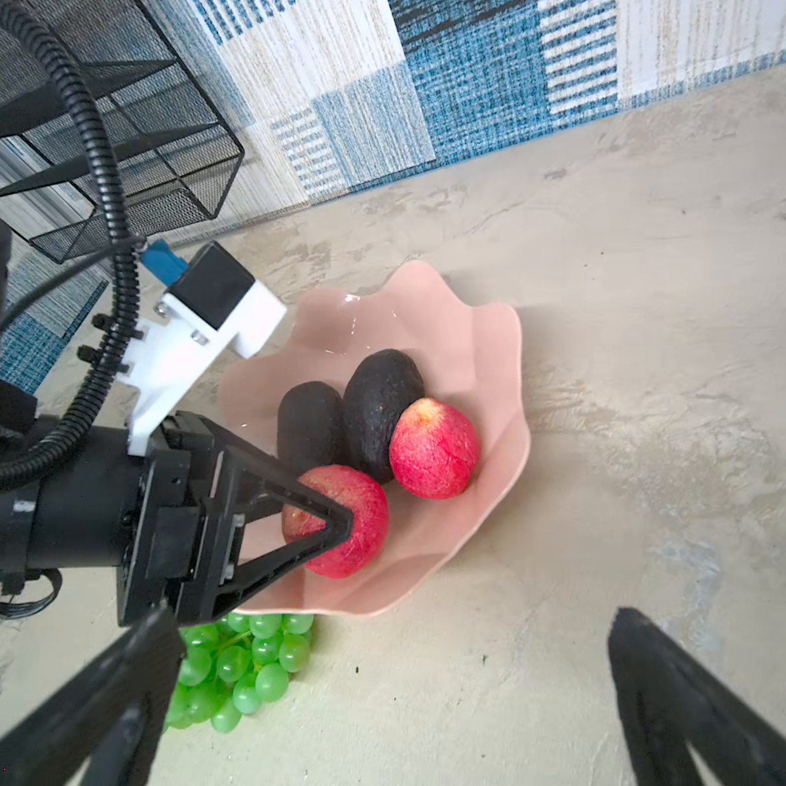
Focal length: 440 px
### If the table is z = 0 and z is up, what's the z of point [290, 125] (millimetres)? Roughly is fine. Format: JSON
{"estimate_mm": 84}

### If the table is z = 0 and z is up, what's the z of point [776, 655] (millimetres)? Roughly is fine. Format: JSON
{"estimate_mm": 0}

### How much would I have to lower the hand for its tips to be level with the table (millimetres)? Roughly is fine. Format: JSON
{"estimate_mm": 181}

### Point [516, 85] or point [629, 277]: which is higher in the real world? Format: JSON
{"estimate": "point [516, 85]"}

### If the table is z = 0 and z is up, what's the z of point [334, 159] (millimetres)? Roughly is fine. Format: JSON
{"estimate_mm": 29}

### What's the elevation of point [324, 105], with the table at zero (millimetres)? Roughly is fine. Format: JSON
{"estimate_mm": 90}

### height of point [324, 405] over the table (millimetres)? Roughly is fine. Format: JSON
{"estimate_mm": 54}

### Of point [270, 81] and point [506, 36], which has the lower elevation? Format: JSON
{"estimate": "point [506, 36]"}

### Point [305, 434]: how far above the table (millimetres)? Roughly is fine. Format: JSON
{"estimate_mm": 56}

